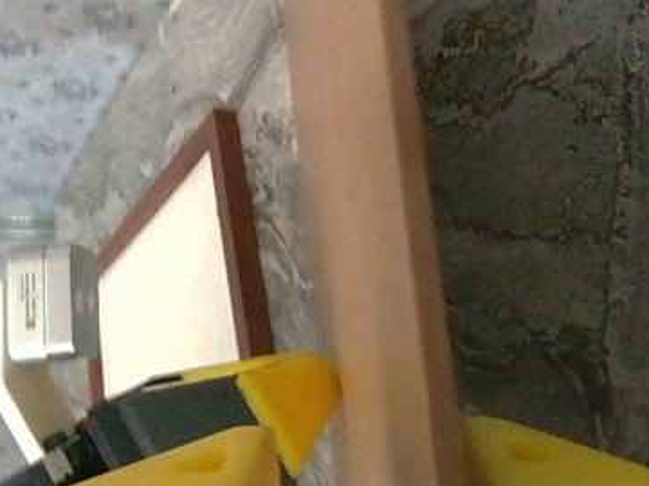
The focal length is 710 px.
**Question:** Say the depth of the spot at (163, 476). I need it in metres.
**Answer:** 0.078

**Question:** How far away does the spot at (561, 54) sit from the point where this was shot (metres)?
**Answer:** 0.232

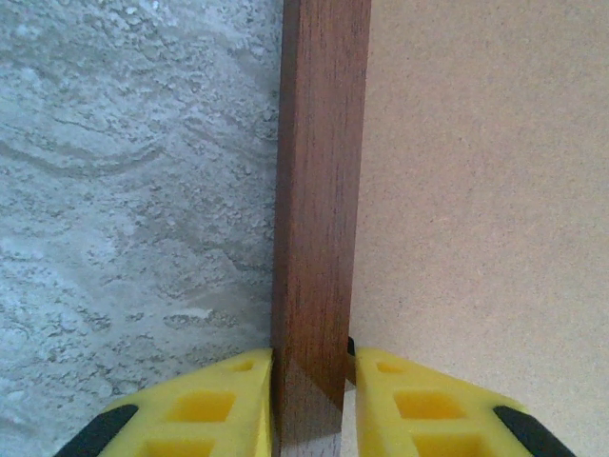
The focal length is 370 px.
**Question:** Say the depth of the spot at (579, 210). I need it in metres.
**Answer:** 0.117

**Question:** How far away does the spot at (289, 258) sit from the point where this was shot (metres)?
**Answer:** 0.077

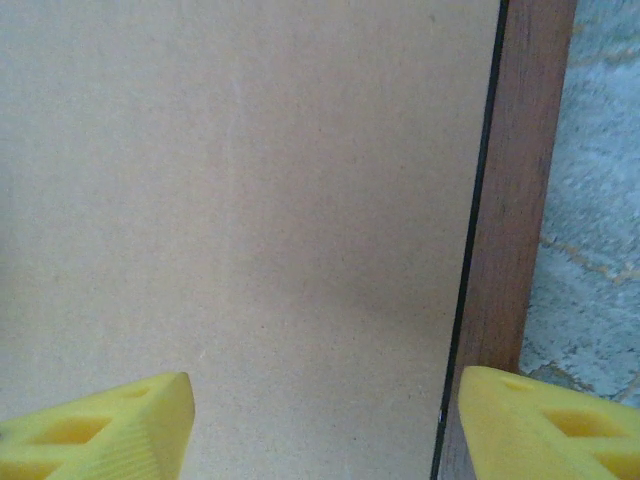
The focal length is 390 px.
**Question:** Say the depth of the spot at (403, 67). I need it in metres.
**Answer:** 0.120

**Question:** How far away does the spot at (392, 42) sit from the point where this was shot (metres)?
**Answer:** 0.122

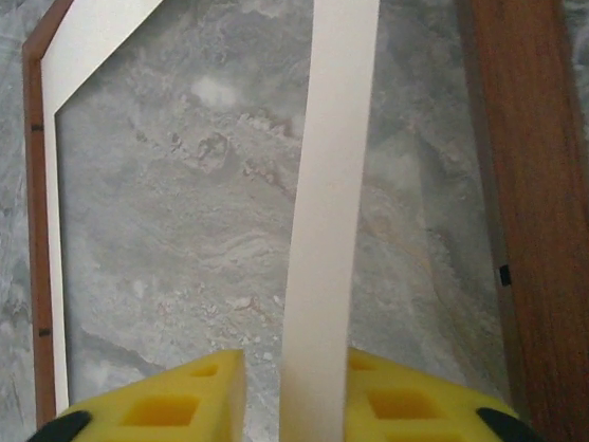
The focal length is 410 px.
**Question:** Say the depth of the spot at (339, 366). I need it in metres.
**Answer:** 0.072

**Question:** How far away does the spot at (454, 218) sit from the point where this was shot (metres)?
**Answer:** 0.111

